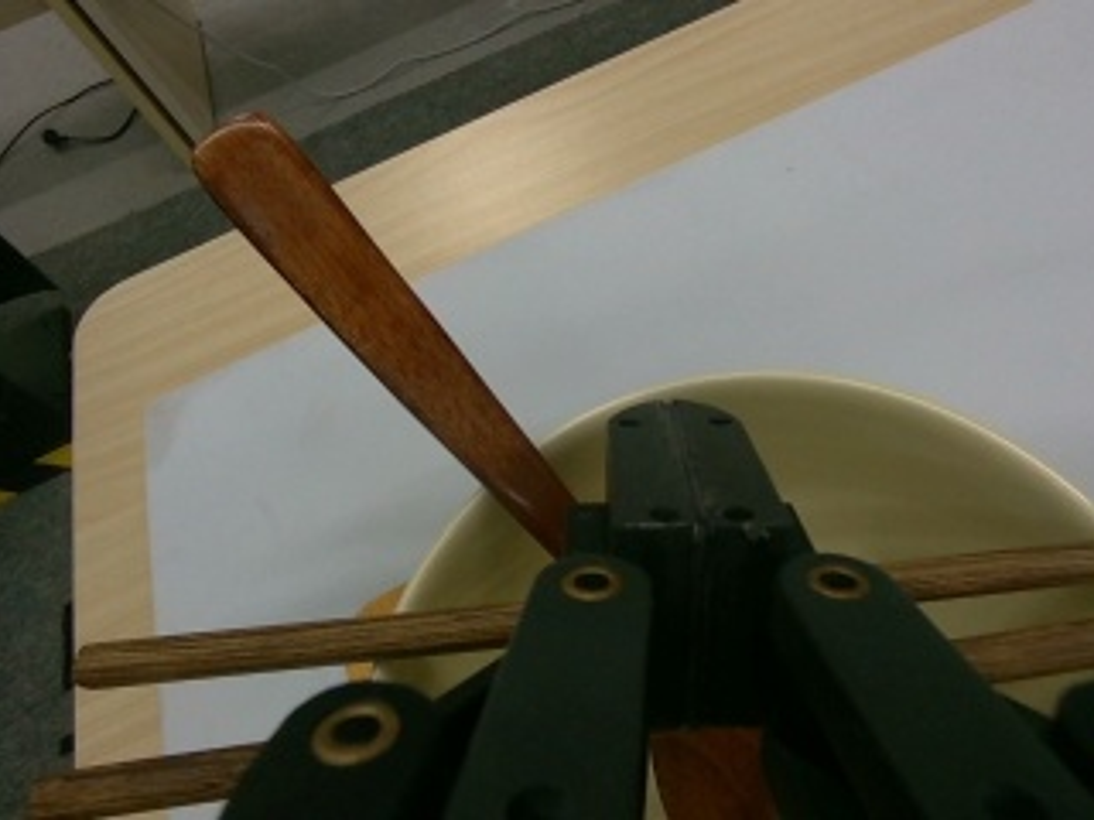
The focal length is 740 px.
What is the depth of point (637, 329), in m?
0.23
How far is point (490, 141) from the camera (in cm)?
31.2
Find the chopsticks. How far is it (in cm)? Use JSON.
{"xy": [1082, 562], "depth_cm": 8.4}
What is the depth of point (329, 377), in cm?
24.1
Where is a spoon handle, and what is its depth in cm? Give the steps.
Pixel: (381, 322)
Edge pixels: (363, 361), (423, 306)
Size in the image = sqrt((423 - 363)**2 + (361 - 306)**2) = 81 px
Actual size ~ 1.4 cm
Distance from the camera = focal length * actual size / size in the image = 740 * 1.4 / 81 = 12.8 cm
